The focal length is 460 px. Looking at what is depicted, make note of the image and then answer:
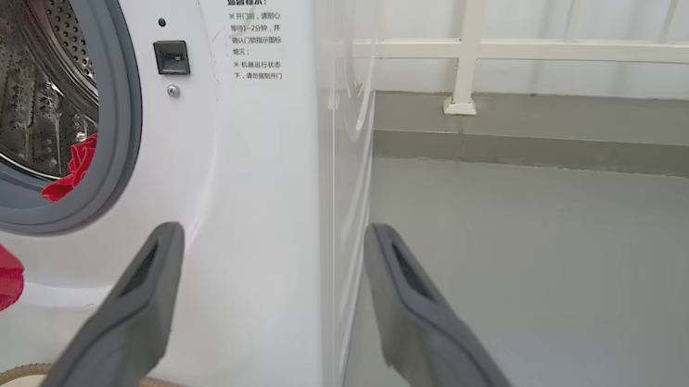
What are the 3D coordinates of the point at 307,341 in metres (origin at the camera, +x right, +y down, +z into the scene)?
(-0.032, 0.124, 0.379)

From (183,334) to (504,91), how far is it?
1.177 meters

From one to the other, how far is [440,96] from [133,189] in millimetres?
1098

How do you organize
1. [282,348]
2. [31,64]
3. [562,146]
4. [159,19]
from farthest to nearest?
[562,146] → [31,64] → [282,348] → [159,19]

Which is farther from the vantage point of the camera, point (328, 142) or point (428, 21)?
point (428, 21)

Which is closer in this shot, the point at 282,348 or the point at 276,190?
the point at 276,190

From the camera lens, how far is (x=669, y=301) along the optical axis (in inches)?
30.69

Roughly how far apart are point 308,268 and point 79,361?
0.276m

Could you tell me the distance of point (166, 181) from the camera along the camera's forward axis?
1.099 ft

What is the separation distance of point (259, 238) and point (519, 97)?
115.4 cm

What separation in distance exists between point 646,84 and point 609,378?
3.006 ft

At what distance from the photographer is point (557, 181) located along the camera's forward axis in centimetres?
109.0

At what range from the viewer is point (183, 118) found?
0.305 m

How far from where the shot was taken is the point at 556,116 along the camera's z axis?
1.217m

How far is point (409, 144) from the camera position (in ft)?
3.824

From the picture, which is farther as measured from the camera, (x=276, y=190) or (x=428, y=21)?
(x=428, y=21)

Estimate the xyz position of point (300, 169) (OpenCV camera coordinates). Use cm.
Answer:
(-2.9, -1.5, 29.3)

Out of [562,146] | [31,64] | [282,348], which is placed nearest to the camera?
[282,348]

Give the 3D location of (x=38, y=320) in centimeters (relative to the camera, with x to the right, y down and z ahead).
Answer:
(-32.6, 13.7, 43.4)

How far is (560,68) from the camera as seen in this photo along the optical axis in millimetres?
1298

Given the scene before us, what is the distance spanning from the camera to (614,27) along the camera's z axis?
1.184m

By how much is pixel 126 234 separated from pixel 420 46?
3.255 ft

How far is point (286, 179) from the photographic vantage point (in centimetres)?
29.7
